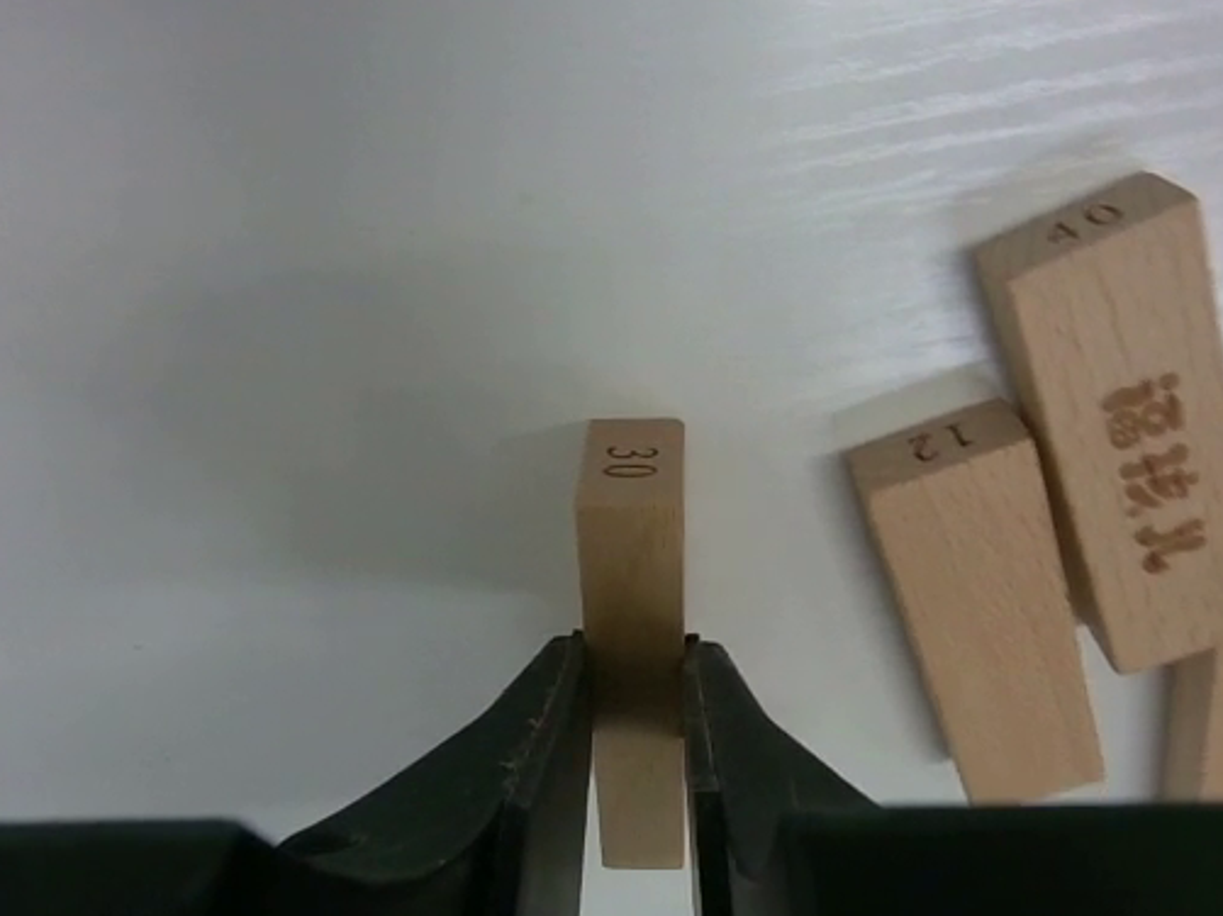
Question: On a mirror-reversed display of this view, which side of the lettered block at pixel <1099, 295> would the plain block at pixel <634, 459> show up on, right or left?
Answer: right

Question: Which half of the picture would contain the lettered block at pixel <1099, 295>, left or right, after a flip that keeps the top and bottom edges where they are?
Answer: left

